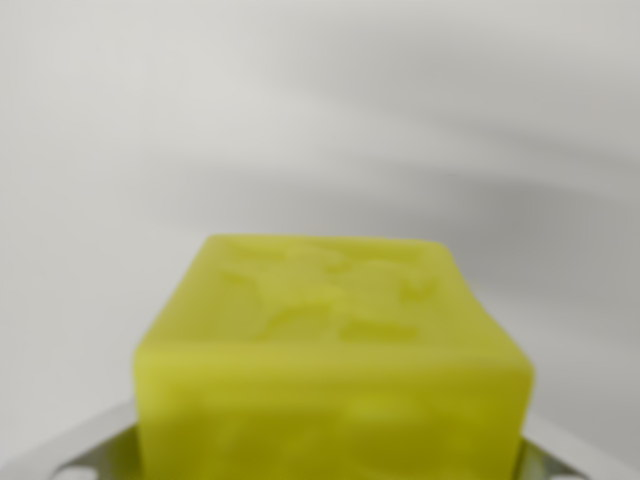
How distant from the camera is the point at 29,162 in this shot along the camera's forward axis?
0.28 metres

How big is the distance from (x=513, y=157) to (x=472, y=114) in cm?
3.2

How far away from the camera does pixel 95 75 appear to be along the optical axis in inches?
10.53

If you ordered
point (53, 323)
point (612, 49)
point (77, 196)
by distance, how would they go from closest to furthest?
point (612, 49) → point (77, 196) → point (53, 323)

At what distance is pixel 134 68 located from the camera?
0.27 meters

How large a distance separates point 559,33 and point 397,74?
0.08 m

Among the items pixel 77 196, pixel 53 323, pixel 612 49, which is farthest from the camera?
pixel 53 323

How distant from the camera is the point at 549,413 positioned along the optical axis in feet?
1.02

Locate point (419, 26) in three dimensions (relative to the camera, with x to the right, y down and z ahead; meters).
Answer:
(0.046, -0.107, 0.254)

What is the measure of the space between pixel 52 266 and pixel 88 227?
1.37 inches

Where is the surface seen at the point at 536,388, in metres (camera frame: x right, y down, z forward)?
(0.126, 0.089, 0.307)

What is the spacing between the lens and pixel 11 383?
325 mm

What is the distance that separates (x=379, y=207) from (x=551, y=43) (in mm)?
118

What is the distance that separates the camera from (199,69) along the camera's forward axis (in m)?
0.26

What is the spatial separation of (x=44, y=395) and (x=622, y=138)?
0.37m

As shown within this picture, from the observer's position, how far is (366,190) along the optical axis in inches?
10.98

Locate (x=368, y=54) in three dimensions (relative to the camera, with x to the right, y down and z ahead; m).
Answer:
(0.021, -0.095, 0.259)

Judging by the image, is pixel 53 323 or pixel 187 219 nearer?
pixel 187 219

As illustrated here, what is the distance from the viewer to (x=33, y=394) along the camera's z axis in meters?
0.33

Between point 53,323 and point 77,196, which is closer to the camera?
point 77,196

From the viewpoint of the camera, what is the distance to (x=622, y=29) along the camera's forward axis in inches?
9.95

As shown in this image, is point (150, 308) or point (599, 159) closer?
point (599, 159)
